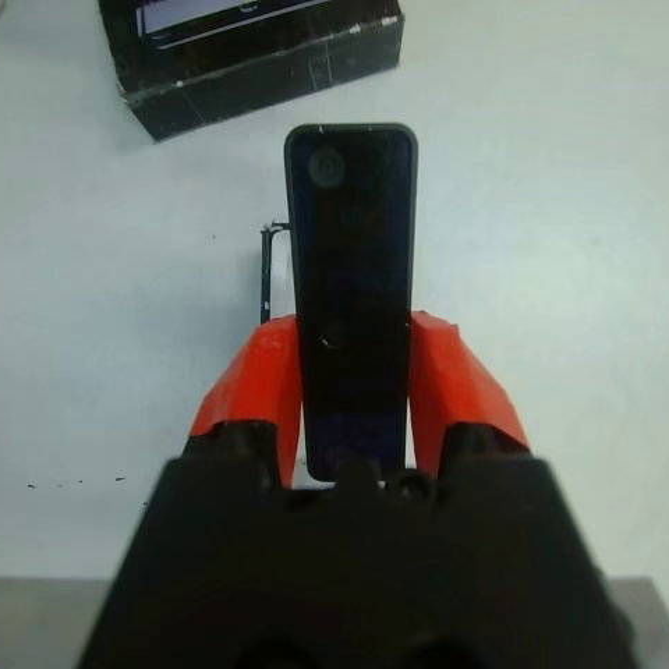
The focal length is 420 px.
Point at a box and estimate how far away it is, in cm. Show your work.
Pixel: (197, 62)
Edge pixels: (116, 70), (382, 70)
Span in the image = 382 - 116 = 266 px
True span ≈ 10.4 cm
Depth = focal length · true span / span in the image = 420 · 10.4 / 266 = 16.4 cm
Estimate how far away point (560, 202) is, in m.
0.174
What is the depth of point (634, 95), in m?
0.178
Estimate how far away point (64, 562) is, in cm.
16.2
